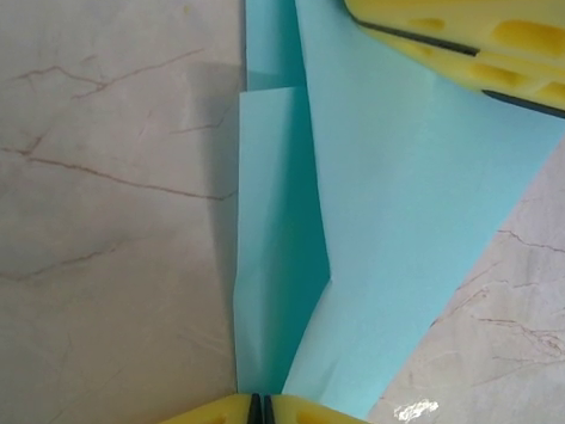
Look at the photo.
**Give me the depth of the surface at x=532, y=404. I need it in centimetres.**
Roughly 15.0 cm.

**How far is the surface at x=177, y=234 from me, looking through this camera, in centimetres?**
Roughly 7.7 cm.

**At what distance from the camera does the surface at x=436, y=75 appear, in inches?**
Roughly 3.9 in.

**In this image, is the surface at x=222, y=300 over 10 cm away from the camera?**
No.

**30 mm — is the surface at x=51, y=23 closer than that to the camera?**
No.

